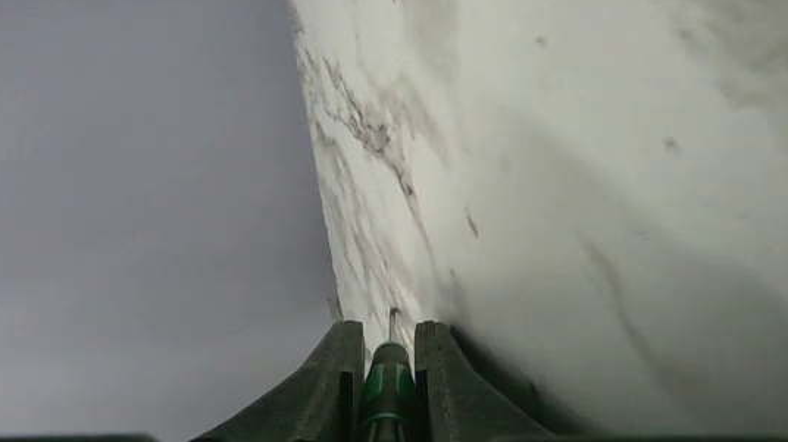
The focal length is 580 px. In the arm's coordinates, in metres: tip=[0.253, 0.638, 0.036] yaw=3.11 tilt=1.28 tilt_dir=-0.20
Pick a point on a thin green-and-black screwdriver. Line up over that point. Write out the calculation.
Thin green-and-black screwdriver: at (384, 408)
Going straight down, the gripper lands at: (439, 322)
Offset right in the picture ≈ 0.036 m, ignoring height (the point only appears left of the landing spot because of the viewpoint)
Offset up in the picture ≈ 0.021 m, ignoring height (the point only appears below the landing spot because of the viewpoint)
Picture right, in the arm's axes = (cos(yaw), sin(yaw)) = (cos(3.11), sin(3.11)) = (-1.000, 0.032)
Picture up, in the arm's axes = (-sin(yaw), cos(yaw)) = (-0.032, -1.000)
Move = offset right × picture right + offset up × picture up = 0.036 × (-1.000, 0.032) + 0.021 × (-0.032, -1.000) = (-0.037, -0.020) m
Target = tip + move = (0.253, 0.638) + (-0.037, -0.020) = (0.216, 0.618) m
Length of the move = √((-0.037)² + (-0.020)²) = 0.042 m
Already lined up (within 0.02 m)? 0.042 ≥ 0.02, so no
